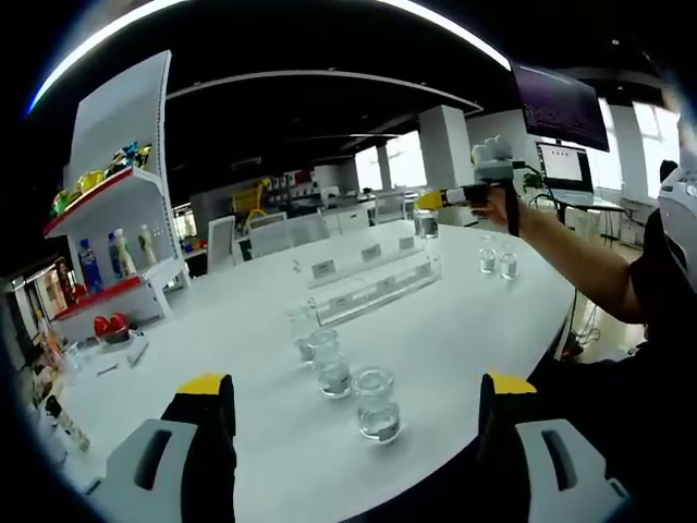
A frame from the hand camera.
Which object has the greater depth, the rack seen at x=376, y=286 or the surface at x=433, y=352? rack seen at x=376, y=286
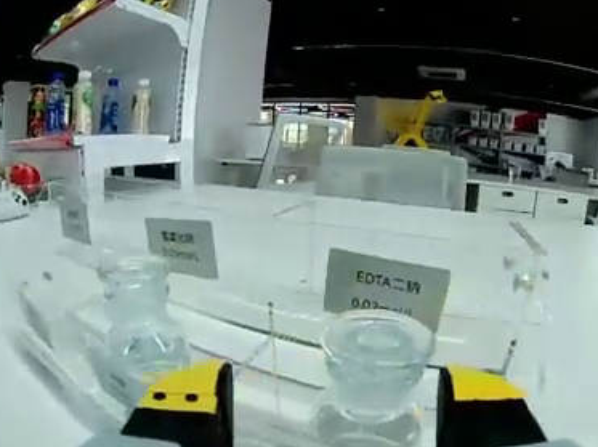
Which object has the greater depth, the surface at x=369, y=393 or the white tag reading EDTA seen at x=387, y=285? white tag reading EDTA seen at x=387, y=285
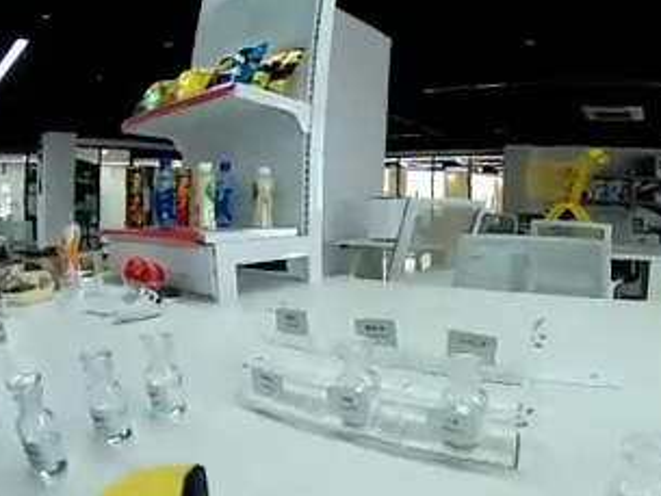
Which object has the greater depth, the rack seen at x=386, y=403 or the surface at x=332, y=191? surface at x=332, y=191
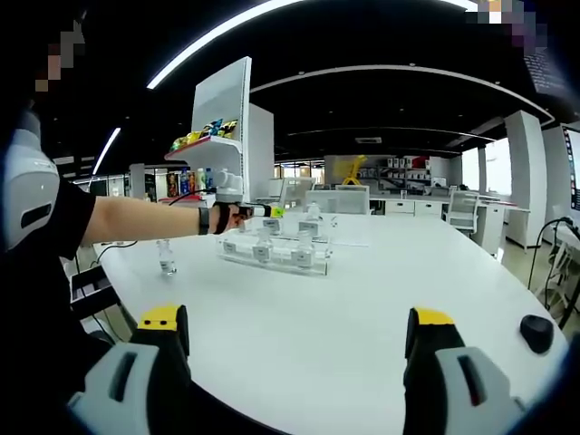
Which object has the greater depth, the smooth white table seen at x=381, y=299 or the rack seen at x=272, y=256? rack
